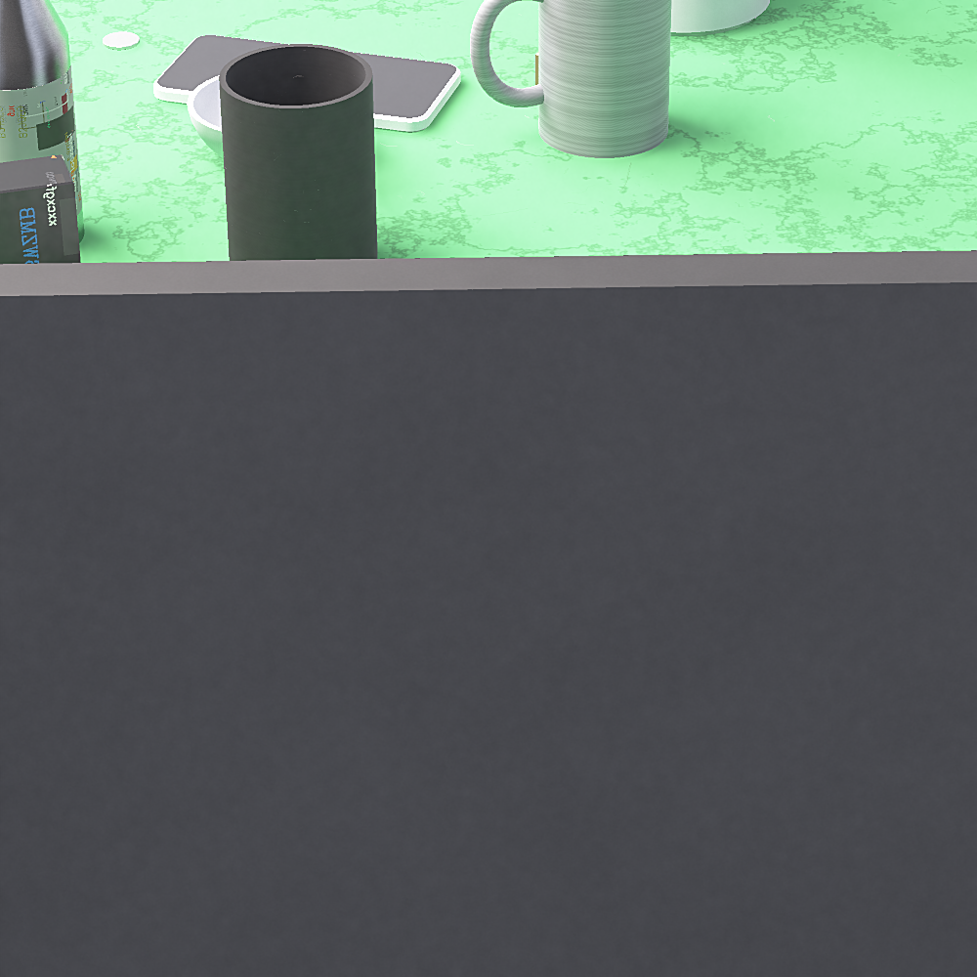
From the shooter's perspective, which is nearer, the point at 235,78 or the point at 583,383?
the point at 583,383

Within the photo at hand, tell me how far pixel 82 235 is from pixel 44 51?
0.344 feet

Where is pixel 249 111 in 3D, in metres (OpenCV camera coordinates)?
(-0.108, -0.170, 1.456)

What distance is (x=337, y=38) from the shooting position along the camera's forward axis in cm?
175.1

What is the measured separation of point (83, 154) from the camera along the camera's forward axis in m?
1.632

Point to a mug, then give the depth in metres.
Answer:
(299, 154), 1.460 metres

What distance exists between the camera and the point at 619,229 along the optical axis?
1.559 metres

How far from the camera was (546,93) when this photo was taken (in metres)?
1.625

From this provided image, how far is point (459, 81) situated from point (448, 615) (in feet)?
2.410

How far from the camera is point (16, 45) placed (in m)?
1.480

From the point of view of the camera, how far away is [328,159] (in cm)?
146.6

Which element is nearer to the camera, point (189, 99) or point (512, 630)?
point (512, 630)

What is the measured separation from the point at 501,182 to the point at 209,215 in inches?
5.78

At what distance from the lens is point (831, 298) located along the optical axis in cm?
95.0

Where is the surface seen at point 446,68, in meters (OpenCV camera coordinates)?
(-0.022, -0.221, 1.697)

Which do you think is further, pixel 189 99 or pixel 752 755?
pixel 189 99

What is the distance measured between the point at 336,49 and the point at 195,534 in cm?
55.8

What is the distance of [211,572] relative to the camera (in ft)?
3.271
